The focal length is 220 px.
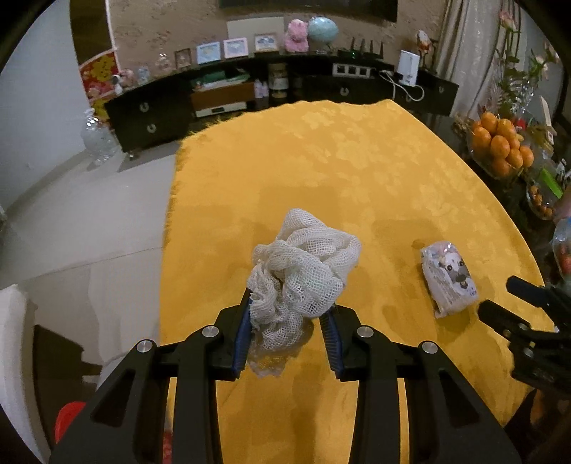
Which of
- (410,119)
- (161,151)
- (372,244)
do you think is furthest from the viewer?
(161,151)

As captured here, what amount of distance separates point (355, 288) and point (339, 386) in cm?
9.0

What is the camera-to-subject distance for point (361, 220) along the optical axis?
0.794ft

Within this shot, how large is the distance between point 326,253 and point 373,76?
54.97 inches

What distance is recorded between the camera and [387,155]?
32.6 cm

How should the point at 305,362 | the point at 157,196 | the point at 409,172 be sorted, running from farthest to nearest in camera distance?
the point at 157,196 > the point at 409,172 > the point at 305,362

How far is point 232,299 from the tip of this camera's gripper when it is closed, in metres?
0.077

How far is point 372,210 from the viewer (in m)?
0.251

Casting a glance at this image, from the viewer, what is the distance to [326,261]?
0.305 feet

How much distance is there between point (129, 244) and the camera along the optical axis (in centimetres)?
71.2

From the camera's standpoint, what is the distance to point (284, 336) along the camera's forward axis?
92 millimetres

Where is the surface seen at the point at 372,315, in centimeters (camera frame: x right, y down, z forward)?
(7.6, 6.8, 17.7)

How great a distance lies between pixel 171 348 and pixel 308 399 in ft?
0.406

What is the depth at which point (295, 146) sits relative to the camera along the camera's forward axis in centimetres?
33.4

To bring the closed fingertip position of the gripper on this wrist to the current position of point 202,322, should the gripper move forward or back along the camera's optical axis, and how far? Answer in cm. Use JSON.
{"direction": "forward", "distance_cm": 4.4}

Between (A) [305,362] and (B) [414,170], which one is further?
(B) [414,170]

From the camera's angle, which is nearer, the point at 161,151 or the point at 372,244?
the point at 372,244

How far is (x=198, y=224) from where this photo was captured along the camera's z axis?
0.790 feet

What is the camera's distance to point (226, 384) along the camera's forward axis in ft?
0.469

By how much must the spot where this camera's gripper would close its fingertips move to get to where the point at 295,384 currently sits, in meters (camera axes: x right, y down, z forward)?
(0.008, 0.079, 0.014)

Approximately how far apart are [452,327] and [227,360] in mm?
215

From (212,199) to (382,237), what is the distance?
20.6 cm

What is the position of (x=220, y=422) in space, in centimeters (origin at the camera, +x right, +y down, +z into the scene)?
(-5.2, 14.4, 12.3)

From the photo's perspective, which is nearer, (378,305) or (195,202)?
(378,305)

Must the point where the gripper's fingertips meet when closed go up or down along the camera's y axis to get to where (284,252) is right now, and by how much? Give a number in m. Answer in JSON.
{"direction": "up", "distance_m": 0.028}

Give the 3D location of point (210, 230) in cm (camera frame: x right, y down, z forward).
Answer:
(-8.4, -0.9, 23.5)

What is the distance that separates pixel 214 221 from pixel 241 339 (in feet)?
0.619
